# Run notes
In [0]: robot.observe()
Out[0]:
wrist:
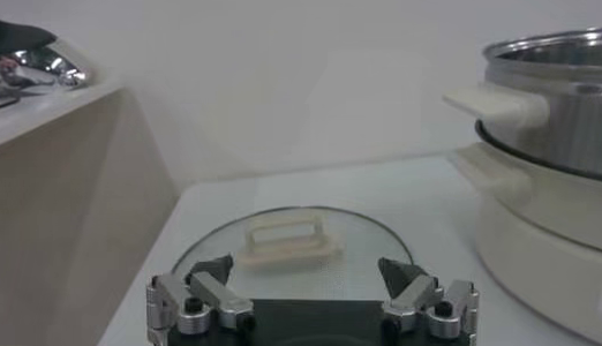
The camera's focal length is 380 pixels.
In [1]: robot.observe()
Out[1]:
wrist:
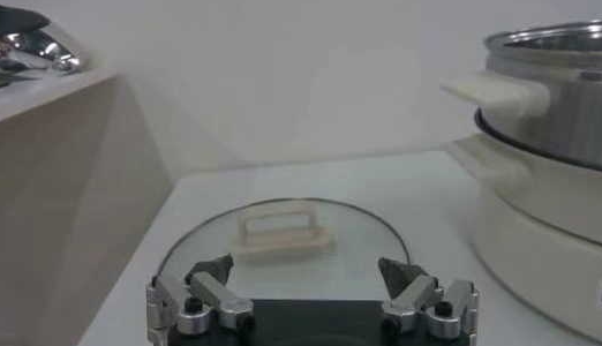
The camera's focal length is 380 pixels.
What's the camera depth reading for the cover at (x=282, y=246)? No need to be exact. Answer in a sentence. The cover at (x=282, y=246) has a depth from the camera of 16 in.
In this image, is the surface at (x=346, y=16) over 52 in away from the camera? no
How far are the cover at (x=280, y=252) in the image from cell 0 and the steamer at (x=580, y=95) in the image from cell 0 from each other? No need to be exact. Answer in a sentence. The real-world distance between the cover at (x=280, y=252) in the image from cell 0 and the steamer at (x=580, y=95) in the image from cell 0 is approximately 12 in.
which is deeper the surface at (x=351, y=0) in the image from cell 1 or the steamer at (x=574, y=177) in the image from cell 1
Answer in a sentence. Out of the surface at (x=351, y=0) in the image from cell 1 and the steamer at (x=574, y=177) in the image from cell 1, the one further from the camera is the surface at (x=351, y=0) in the image from cell 1.
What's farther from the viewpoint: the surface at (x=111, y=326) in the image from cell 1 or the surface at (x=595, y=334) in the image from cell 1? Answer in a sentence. Ranking the surface at (x=111, y=326) in the image from cell 1 and the surface at (x=595, y=334) in the image from cell 1 by depth, the farther comes out as the surface at (x=111, y=326) in the image from cell 1.
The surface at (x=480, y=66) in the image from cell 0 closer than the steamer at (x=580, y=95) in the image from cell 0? no
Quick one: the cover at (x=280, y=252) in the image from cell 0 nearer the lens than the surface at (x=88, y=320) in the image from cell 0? yes
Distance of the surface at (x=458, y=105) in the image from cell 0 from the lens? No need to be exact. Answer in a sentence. From where the picture was taken, the surface at (x=458, y=105) in the image from cell 0 is about 12 in away.
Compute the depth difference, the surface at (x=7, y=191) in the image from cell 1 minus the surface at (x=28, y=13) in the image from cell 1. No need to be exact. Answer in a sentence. The surface at (x=7, y=191) in the image from cell 1 sits deeper in the scene than the surface at (x=28, y=13) in the image from cell 1, by 6 in.
